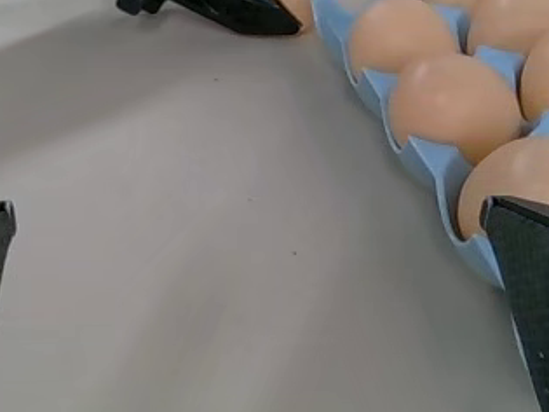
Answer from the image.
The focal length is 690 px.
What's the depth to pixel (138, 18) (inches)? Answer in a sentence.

The camera is separated from pixel (138, 18) by 14.7 inches.

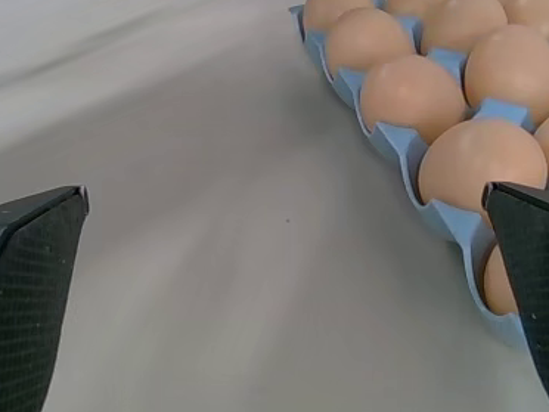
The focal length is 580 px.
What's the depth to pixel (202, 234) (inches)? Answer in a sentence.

The camera is separated from pixel (202, 234) by 9.1 inches.

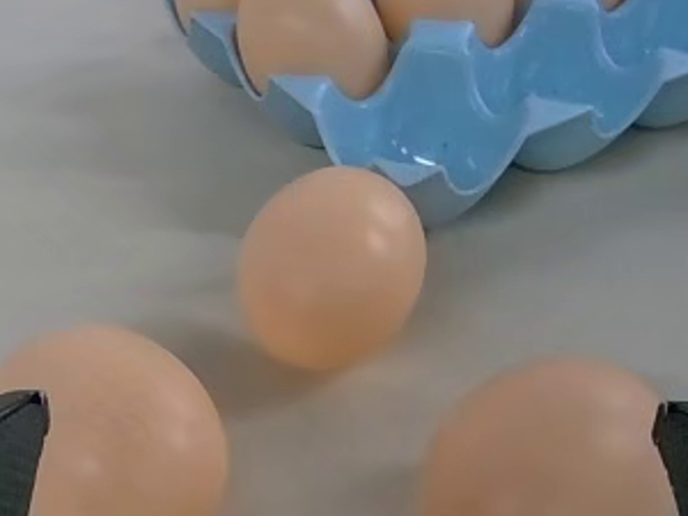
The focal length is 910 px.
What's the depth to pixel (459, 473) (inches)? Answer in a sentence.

The camera is separated from pixel (459, 473) by 5.7 inches.

